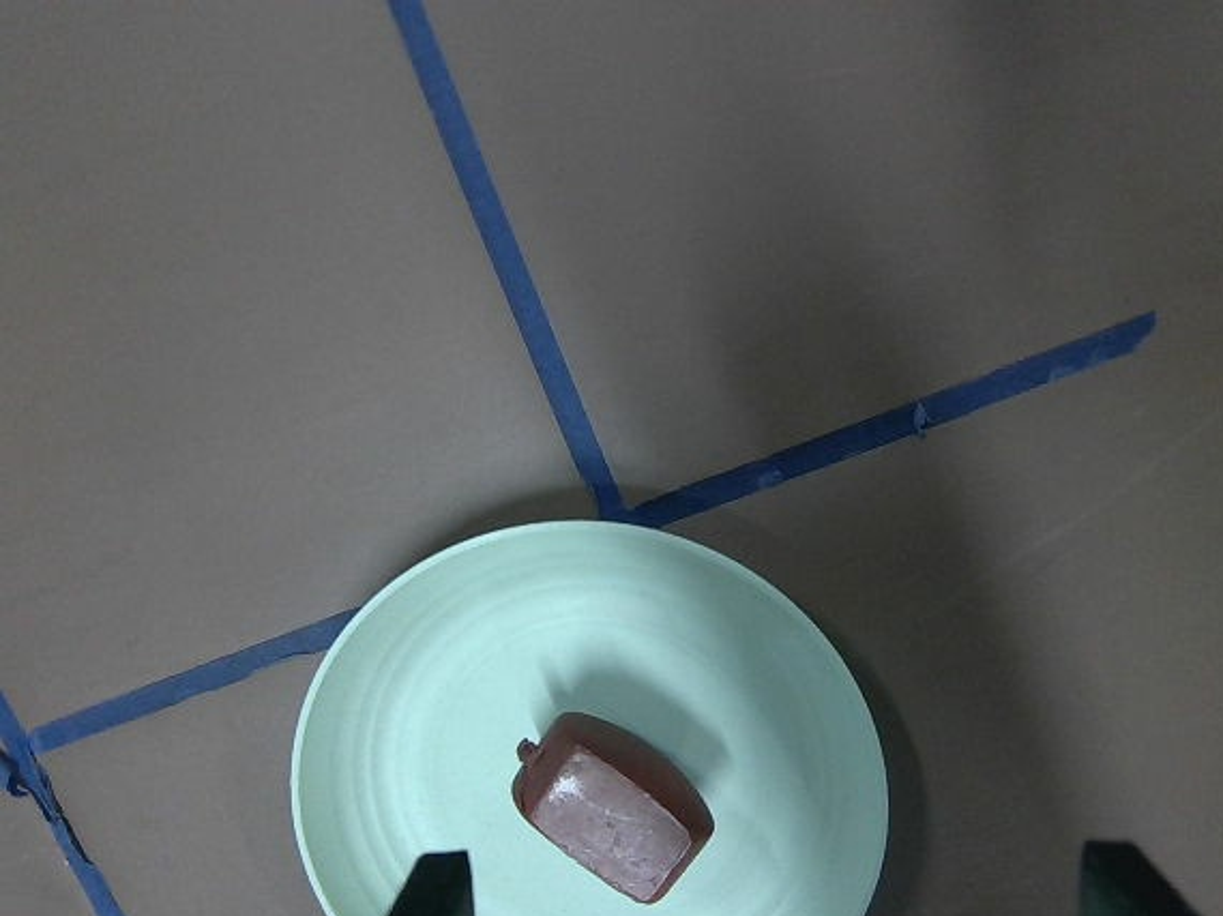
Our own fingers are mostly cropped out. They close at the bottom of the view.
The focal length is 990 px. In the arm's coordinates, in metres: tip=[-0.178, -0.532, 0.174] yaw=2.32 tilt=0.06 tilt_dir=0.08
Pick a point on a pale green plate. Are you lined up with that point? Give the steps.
Pale green plate: at (631, 627)
Going straight down, the gripper lands at: (754, 614)
Offset right in the image ≈ -0.041 m
Offset up in the image ≈ -0.007 m
Image right, in the arm's axes = (cos(yaw), sin(yaw)) = (cos(2.32), sin(2.32)) = (-0.681, 0.732)
Image up, in the arm's axes = (-sin(yaw), cos(yaw)) = (-0.732, -0.681)
Move = offset right × image right + offset up × image up = -0.041 × (-0.681, 0.732) + (-0.007) × (-0.732, -0.681) = (0.033, -0.025) m
New position = tip + move = (-0.178, -0.532) + (0.033, -0.025) = (-0.145, -0.557) m
Length of the move = √(0.033² + (-0.025)²) = 0.041 m
Lined up (within 0.02 m)? 0.041 ≥ 0.02, so no
